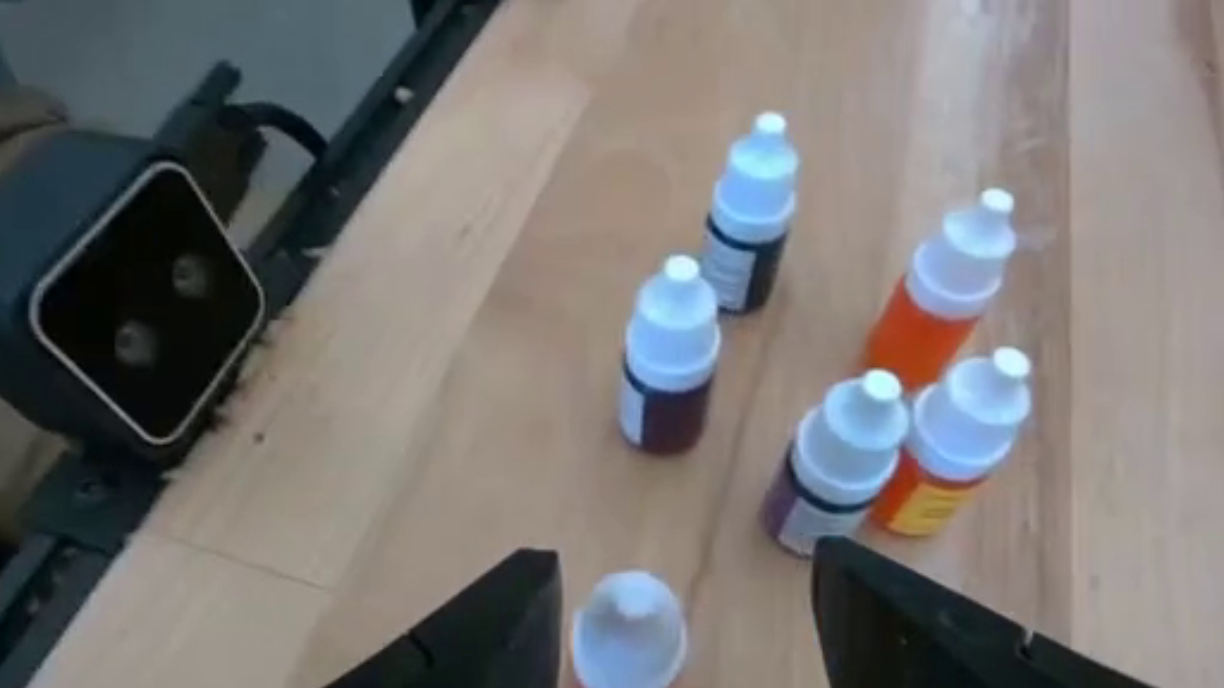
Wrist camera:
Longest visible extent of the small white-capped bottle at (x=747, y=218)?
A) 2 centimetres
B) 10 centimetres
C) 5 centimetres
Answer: C) 5 centimetres
